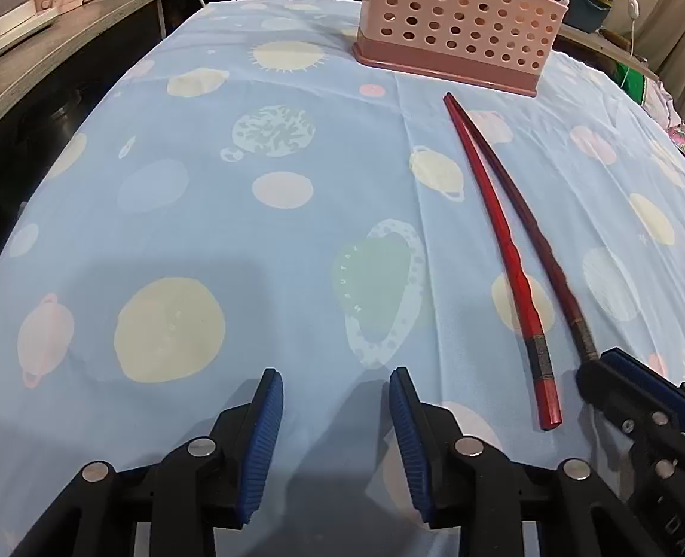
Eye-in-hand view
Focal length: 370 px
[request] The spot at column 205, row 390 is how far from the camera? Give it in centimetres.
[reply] Somewhere near 11.9 centimetres.
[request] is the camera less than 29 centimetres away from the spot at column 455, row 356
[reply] yes
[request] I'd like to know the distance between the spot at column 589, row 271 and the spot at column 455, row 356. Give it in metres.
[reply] The distance is about 0.103 metres.
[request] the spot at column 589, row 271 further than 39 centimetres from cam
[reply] no
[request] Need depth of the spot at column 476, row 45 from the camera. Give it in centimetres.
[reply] Close to 25.6 centimetres.
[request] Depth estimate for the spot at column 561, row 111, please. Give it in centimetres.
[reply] It's roughly 27.8 centimetres from the lens.
